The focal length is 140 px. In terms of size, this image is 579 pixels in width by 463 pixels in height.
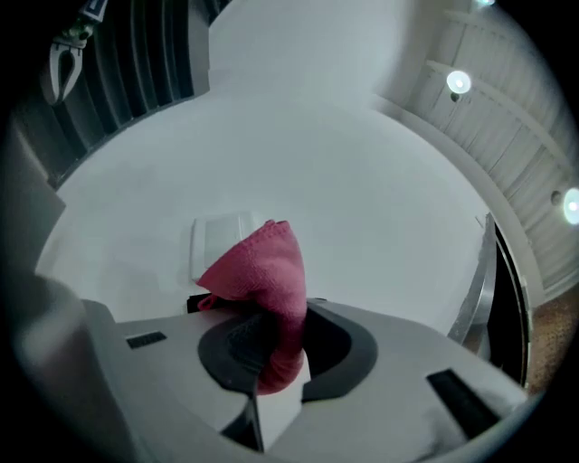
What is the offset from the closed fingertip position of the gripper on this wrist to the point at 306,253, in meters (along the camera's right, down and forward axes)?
(0.026, -0.021, 0.044)

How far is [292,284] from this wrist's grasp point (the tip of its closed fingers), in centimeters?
3.6

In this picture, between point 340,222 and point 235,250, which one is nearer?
point 235,250

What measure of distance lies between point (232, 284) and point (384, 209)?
0.830 ft

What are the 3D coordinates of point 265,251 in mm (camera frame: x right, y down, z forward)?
(-13, 15, 73)

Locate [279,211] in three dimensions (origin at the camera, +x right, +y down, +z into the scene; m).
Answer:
(-0.014, -0.019, 0.178)

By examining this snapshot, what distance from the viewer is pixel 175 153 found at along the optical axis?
9.17 inches

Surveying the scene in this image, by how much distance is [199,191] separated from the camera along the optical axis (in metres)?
0.180

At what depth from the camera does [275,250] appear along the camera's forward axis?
2.94 inches

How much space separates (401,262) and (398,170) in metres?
0.300

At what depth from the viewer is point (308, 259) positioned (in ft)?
0.483

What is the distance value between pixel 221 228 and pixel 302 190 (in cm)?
12.9

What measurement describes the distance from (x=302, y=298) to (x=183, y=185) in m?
0.236

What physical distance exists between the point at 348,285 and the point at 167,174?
0.337 m

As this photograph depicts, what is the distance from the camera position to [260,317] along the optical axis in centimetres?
6.7

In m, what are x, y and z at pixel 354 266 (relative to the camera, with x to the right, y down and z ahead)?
(0.077, 0.049, 0.149)

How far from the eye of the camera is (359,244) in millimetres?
166

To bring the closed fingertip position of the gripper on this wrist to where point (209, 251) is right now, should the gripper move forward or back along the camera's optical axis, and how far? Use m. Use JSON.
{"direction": "forward", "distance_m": 0.025}

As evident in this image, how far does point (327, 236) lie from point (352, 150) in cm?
28.6

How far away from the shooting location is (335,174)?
242 millimetres

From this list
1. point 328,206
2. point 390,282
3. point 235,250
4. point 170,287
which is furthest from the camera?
point 328,206

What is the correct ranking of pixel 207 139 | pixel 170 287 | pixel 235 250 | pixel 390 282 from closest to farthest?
pixel 235 250 < pixel 170 287 < pixel 390 282 < pixel 207 139

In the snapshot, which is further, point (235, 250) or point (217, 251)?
point (217, 251)

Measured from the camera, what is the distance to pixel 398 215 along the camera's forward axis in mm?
208

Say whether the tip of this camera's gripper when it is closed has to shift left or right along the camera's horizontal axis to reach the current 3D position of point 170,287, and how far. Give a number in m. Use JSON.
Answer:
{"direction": "left", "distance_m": 0.118}

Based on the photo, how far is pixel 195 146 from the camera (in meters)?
0.253
